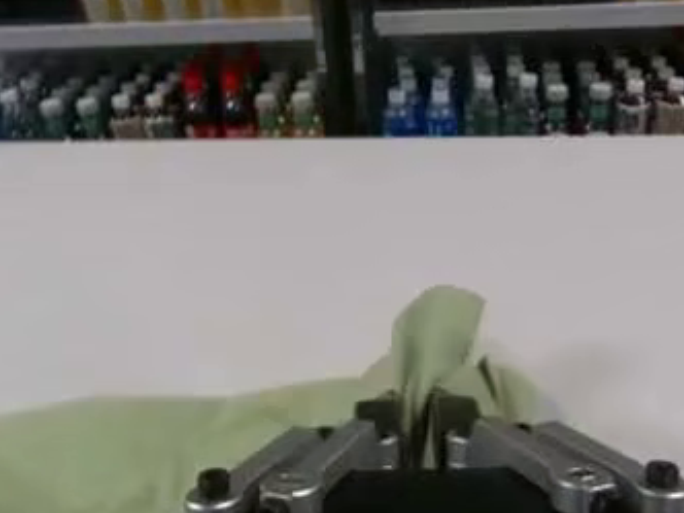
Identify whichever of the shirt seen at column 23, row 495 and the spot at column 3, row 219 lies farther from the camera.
the spot at column 3, row 219
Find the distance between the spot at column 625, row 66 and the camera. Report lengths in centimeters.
approximately 131.2 centimeters
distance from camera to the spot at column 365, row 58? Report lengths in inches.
approximately 46.8 inches
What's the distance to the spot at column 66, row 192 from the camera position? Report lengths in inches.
approximately 20.9 inches
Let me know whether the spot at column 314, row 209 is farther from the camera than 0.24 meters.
yes
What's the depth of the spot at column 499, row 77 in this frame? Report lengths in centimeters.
approximately 134.8 centimeters
